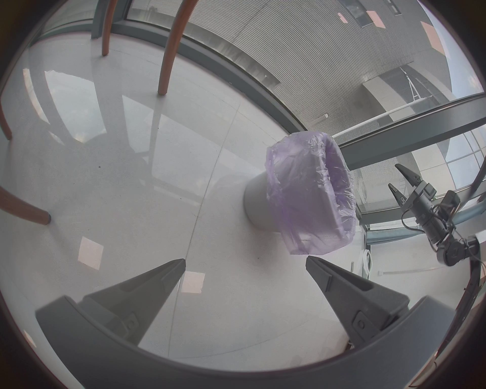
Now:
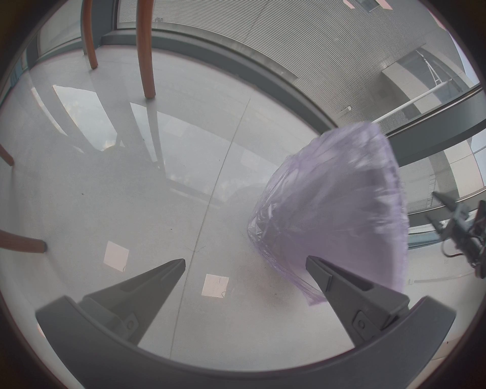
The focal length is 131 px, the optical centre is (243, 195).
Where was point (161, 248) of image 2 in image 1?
[173, 214]
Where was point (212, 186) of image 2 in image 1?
[211, 171]
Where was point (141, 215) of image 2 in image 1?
[158, 188]
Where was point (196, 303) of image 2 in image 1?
[197, 261]
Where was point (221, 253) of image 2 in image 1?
[217, 220]
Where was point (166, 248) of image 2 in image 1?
[176, 215]
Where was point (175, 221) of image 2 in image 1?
[184, 194]
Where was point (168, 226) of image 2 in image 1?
[179, 198]
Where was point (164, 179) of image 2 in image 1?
[176, 162]
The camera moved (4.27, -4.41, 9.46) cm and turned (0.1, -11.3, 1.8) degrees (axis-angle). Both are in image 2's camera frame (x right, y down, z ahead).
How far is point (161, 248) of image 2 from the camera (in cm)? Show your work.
Match in image 1: (173, 214)
Lens distortion: too large to triangulate
Depth: about 19.2 cm
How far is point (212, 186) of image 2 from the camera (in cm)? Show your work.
Match in image 1: (211, 171)
Lens distortion: small
With the camera's turn undone = (211, 171) rotated by (-0.1, 11.3, -1.8) degrees = (237, 172)
Parallax in x = 237 - 212 = 25 px
Pixels from centre = 237 - 243 = -6 px
Depth = (focal length * move right - pixels from centre * move ahead) / parallax = (131 * 4.27 - (-6) * 9.46) / 25 = (559.37 - (-56.76)) / 25 = 616.13 / 25 = 24.6 cm
